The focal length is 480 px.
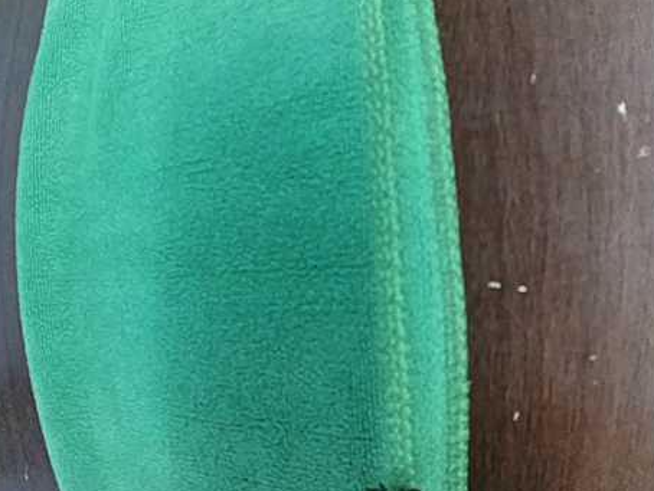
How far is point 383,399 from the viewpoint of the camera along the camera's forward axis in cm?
10.3

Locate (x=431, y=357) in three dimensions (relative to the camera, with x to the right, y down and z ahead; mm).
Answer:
(22, 24, 99)

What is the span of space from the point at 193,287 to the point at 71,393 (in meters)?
0.076

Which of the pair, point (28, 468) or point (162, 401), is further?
point (28, 468)

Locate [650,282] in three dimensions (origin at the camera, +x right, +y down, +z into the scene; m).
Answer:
(0.063, 0.007, 0.080)

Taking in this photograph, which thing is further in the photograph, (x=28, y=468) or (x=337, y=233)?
(x=28, y=468)

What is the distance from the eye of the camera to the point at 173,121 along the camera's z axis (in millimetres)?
129

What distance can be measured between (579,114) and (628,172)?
0.015 metres

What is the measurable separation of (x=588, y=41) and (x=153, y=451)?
0.534 feet

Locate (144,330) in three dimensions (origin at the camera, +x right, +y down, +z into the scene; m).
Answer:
(-0.055, 0.025, 0.136)

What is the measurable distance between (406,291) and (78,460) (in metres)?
0.142

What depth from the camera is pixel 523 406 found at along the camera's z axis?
9.2cm

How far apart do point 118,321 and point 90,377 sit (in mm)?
28

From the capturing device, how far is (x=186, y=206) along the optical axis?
0.127 metres

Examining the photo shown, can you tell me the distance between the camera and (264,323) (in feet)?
0.382

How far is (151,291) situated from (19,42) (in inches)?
6.26

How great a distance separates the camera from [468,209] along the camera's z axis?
0.097 meters

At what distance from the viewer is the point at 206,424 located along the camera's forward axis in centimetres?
12.7

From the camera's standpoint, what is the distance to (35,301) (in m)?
0.157

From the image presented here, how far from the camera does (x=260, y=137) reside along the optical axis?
4.55 inches

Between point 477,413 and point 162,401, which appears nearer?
point 477,413

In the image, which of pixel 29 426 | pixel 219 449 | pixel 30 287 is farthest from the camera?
pixel 29 426

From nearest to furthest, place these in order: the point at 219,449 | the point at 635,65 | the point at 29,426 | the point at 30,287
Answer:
the point at 635,65
the point at 219,449
the point at 30,287
the point at 29,426
